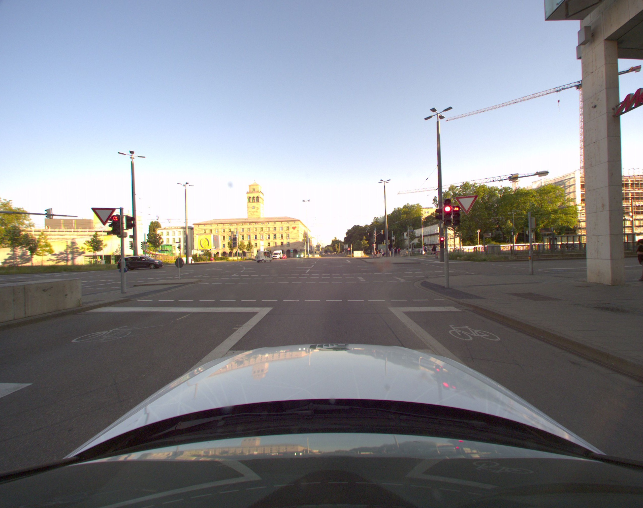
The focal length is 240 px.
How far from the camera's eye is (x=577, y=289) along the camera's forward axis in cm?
836

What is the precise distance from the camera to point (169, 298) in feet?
28.0

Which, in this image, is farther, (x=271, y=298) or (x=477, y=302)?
(x=271, y=298)

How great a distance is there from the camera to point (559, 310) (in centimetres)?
581

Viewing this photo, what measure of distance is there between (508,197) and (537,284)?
78.0 m

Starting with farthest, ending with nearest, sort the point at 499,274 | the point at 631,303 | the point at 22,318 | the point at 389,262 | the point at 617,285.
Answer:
the point at 389,262, the point at 499,274, the point at 617,285, the point at 631,303, the point at 22,318

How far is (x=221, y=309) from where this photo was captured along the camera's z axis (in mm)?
6616

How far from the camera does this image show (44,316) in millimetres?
5609

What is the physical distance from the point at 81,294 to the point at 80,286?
22 centimetres

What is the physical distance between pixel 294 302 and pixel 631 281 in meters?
13.2

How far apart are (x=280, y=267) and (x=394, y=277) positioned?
43.8 feet

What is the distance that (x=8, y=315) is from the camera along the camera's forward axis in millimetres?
5167

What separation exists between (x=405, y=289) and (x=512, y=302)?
3657mm

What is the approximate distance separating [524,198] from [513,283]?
229ft

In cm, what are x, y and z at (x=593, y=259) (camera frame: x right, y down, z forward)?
(1075, 28, 968)

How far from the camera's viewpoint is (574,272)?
13570 mm

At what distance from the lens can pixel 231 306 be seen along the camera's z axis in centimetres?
707

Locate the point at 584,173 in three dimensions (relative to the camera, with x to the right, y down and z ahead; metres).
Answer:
(10.57, -3.21, 9.85)

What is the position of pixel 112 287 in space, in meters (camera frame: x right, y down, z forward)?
(-11.74, 1.87, 13.21)

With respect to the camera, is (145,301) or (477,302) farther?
(145,301)

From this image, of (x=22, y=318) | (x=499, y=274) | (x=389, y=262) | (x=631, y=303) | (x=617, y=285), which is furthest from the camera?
(x=389, y=262)

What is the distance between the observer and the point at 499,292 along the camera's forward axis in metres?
8.59

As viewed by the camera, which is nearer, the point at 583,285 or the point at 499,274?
the point at 583,285
